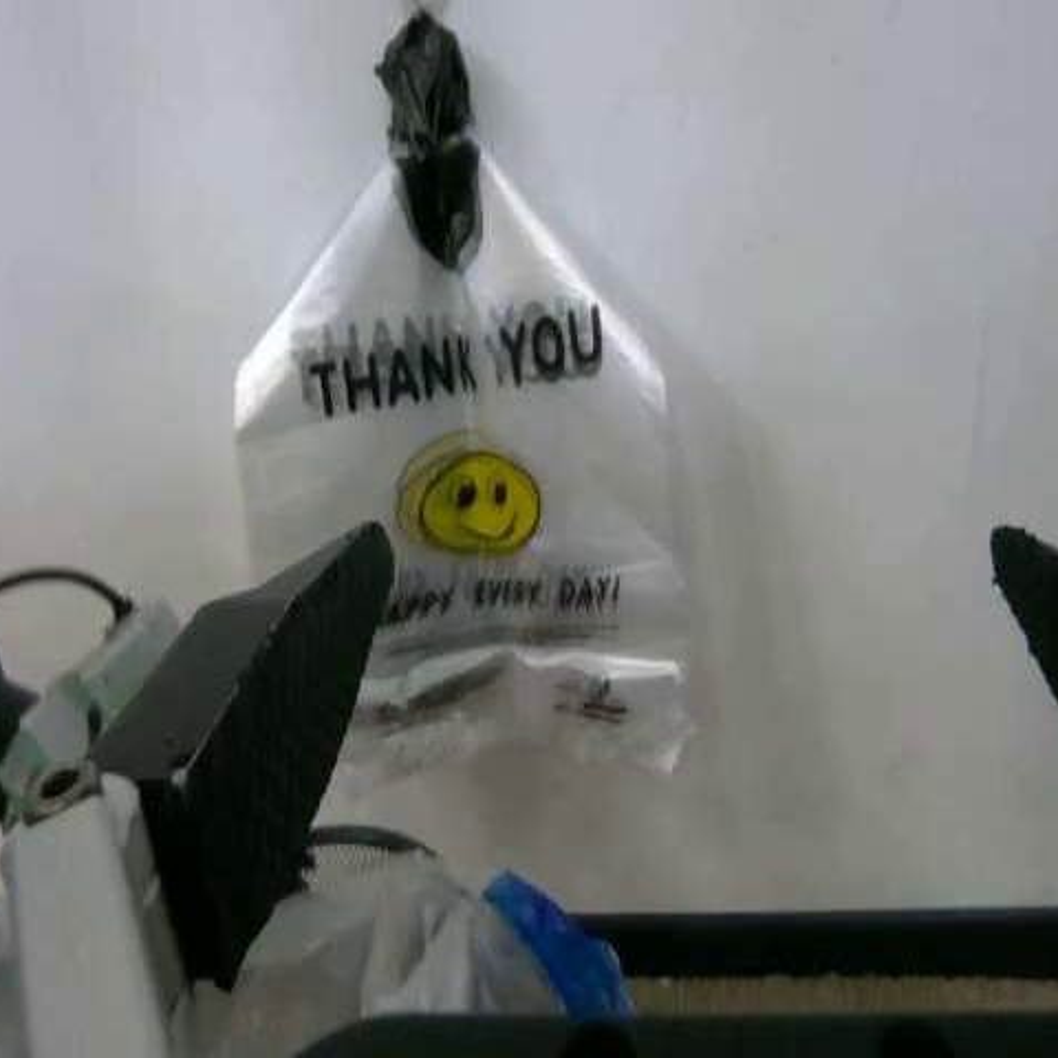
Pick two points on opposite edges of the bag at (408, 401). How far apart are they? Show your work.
True span ≈ 30.5 cm
Opposite edges: (237, 414), (663, 382)
Span in pixels = √((663 - 237)² + (414 - 382)²) = 427 px
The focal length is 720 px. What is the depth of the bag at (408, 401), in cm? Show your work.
Depth = focal length × true span / span in pixels = 720 × 30.5 / 427 = 51.4 cm
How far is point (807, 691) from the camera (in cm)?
59.1
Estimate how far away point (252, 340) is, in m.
0.58
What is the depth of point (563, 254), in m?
0.51
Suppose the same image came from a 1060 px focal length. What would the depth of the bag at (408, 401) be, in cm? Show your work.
Depth = focal length × true span / span in pixels = 1060 × 30.5 / 427 = 75.7 cm
